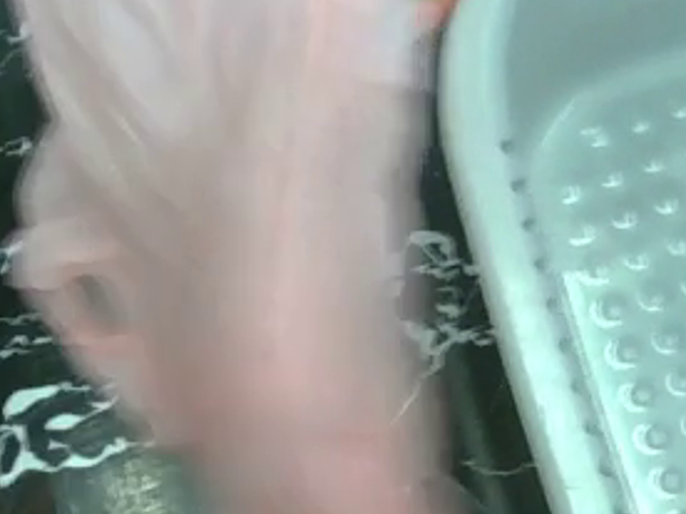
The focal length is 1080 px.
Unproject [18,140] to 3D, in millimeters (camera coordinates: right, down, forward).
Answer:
(-145, -52, 476)

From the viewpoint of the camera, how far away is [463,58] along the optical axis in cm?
31.8

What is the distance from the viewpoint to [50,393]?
455 millimetres

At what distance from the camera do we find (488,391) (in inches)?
17.69

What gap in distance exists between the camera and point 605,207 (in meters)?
0.46

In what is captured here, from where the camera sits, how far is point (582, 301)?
0.45 meters

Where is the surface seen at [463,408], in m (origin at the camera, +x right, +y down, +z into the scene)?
(0.049, 0.063, 0.448)

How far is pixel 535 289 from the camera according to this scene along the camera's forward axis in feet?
1.00

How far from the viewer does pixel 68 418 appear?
452 millimetres

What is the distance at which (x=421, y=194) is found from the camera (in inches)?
18.30

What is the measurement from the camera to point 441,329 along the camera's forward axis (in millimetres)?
455
